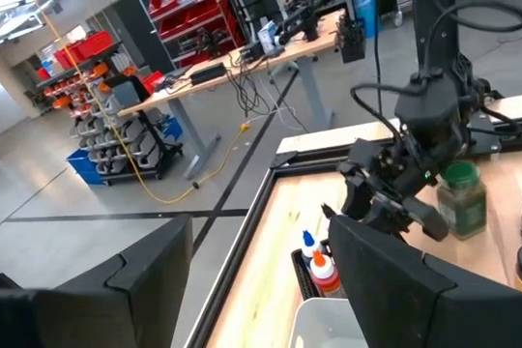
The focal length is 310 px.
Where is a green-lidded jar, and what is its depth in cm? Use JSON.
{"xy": [461, 196], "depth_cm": 40.5}
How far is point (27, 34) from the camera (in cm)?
528.8
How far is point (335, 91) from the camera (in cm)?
298.7
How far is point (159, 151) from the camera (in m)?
3.11
